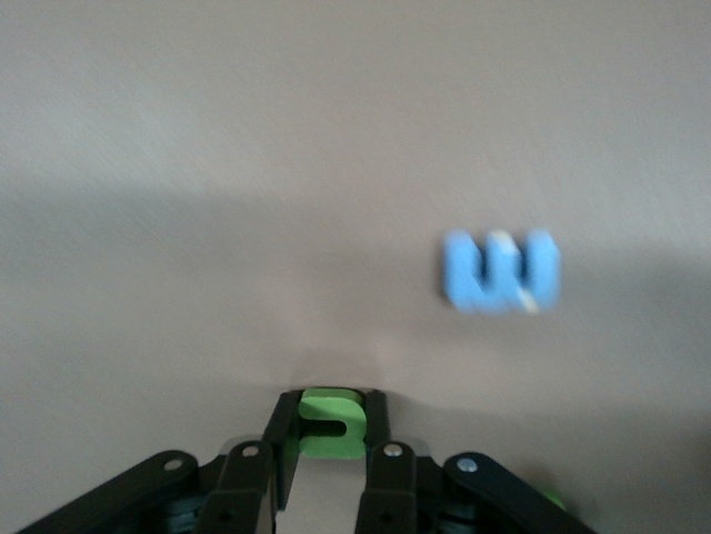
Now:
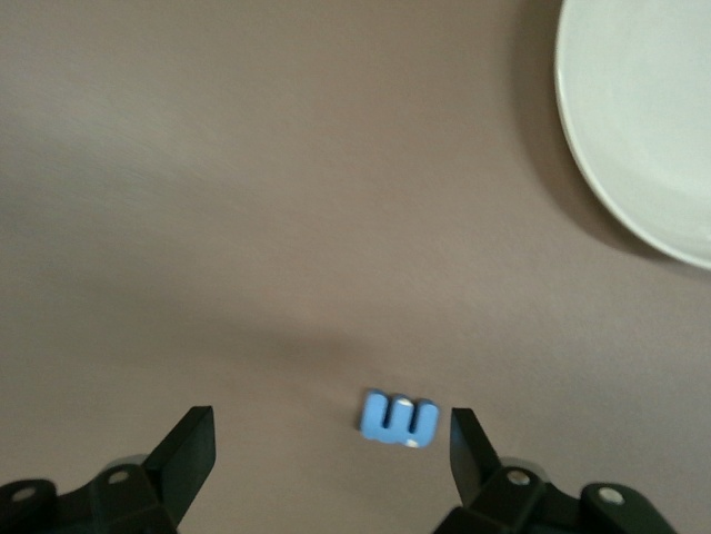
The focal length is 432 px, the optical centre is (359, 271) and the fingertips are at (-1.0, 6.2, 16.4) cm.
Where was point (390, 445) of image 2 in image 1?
[501, 318]
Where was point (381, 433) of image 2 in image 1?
[481, 292]
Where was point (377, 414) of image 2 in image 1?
[467, 264]
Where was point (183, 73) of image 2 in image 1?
out of view
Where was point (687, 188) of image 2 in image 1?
out of view
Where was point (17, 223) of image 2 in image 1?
out of view
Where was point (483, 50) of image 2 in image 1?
out of view
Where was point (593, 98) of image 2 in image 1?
out of view
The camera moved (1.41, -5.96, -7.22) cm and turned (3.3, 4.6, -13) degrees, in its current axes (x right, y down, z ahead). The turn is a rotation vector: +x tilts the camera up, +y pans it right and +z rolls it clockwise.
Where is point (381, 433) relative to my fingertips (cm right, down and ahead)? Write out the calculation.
Match in image 1: (481, 292)
Lens distortion: small
With the camera's turn undone = (481, 292) rotated by (-3.3, -4.6, 13) degrees = (435, 339)
Parallax in y = 339 - 433 = -94 px
Pixels from centre = 339 - 271 = 68 px
Depth = (focal length × move down - pixels from centre × move ahead) / parallax = (432 × (-5.96) - 68 × (-7.22)) / (-94) = (-2574.72 - (-490.96)) / (-94) = -2083.76 / (-94) = 22.2 cm
Right of the camera = (x - centre x) × depth / focal length = (381 - 359) × 22.2 / 432 = 1.1 cm
Down from the camera = (y - centre y) × depth / focal length = (433 - 271) × 22.2 / 432 = 8.3 cm
From the fingertips = (right, down, depth) - fingertips = (1.1, 8.3, 22.2) - (-1.0, 6.2, 16.4) = (2.1, 2.1, 5.8) cm
Between the fingers? no
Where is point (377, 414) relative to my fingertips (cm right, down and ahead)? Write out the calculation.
Match in image 1: (467, 264)
Lens distortion: small
With the camera's turn undone = (467, 264) rotated by (-3.3, -4.6, 13) degrees = (427, 309)
Parallax in y = 309 - 414 = -105 px
Pixels from centre = 309 - 271 = 38 px
Depth = (focal length × move down - pixels from centre × move ahead) / parallax = (432 × (-5.96) - 38 × (-7.22)) / (-105) = (-2574.72 - (-274.36)) / (-105) = -2300.36 / (-105) = 21.9 cm
Right of the camera = (x - centre x) × depth / focal length = (377 - 359) × 21.9 / 432 = 0.9 cm
Down from the camera = (y - centre y) × depth / focal length = (414 - 271) × 21.9 / 432 = 7.2 cm
From the fingertips = (right, down, depth) - fingertips = (0.9, 7.2, 21.9) - (-1.0, 6.2, 16.4) = (1.9, 1.0, 5.5) cm
Between the fingers? no
